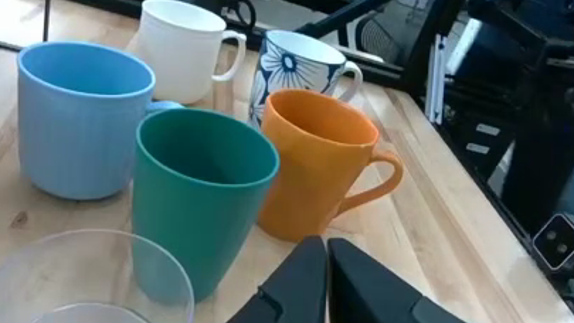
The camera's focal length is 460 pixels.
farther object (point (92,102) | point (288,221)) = Point (288,221)
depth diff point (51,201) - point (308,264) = 22.9 cm
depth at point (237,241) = 26.1 cm
